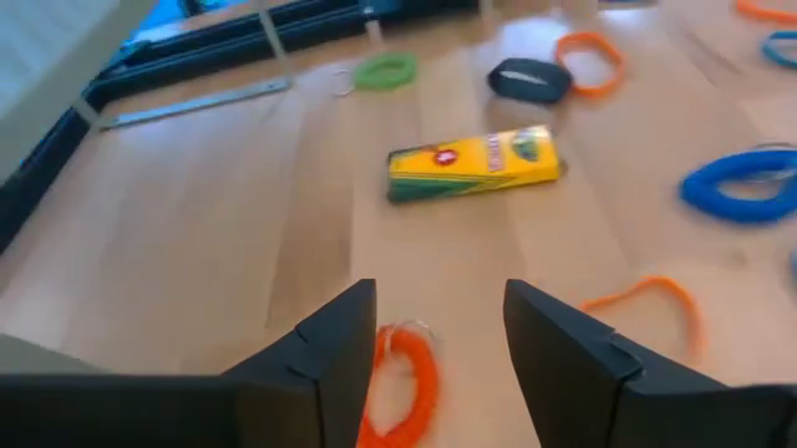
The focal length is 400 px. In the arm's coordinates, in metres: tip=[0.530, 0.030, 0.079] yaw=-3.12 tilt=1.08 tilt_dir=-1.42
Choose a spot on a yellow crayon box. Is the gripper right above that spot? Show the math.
Yellow crayon box: at (473, 162)
Going straight down, the gripper lands at: (472, 397)
Gap right in the picture ~ 0.018 m
Gap up in the picture ~ 0.125 m
Picture right, in the arm's axes = (cos(yaw), sin(yaw)) = (cos(-3.12), sin(-3.12)) = (-1.000, -0.022)
Picture up, in the arm's axes = (-sin(yaw), cos(yaw)) = (0.022, -1.000)
Move = gap right * picture right + gap up * picture up = 0.018 * (-1.000, -0.022) + 0.125 * (0.022, -1.000) = (-0.015, -0.125) m
Goal = tip + move = (0.530, 0.030) + (-0.015, -0.125) = (0.515, -0.095) m
Distance to move = sqrt((-0.015)**2 + (-0.125)**2) = 0.126 m
Lined up (within 0.02 m)? 0.126 >= 0.02, so no
